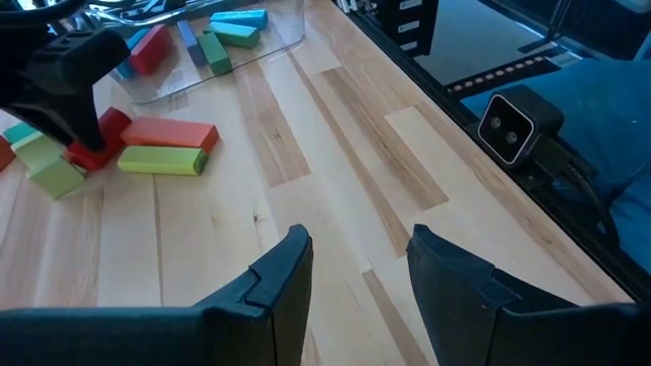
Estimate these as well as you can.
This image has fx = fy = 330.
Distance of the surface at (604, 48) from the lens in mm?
1666
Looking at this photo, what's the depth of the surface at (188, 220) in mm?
264
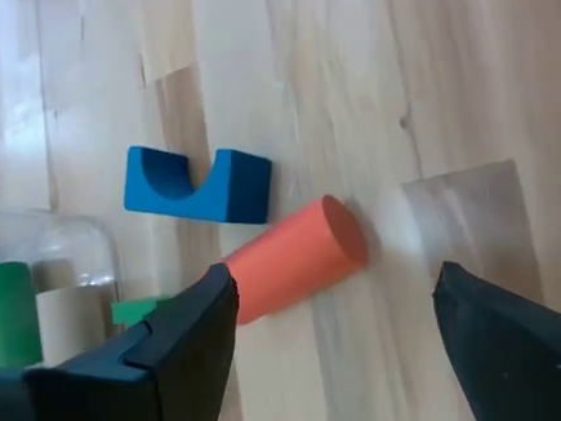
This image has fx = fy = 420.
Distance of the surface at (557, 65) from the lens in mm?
136
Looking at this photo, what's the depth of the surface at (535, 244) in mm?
137
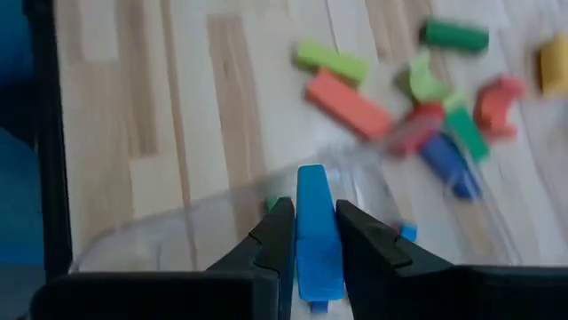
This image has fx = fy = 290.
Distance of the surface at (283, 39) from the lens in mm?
301
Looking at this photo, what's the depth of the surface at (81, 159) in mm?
253
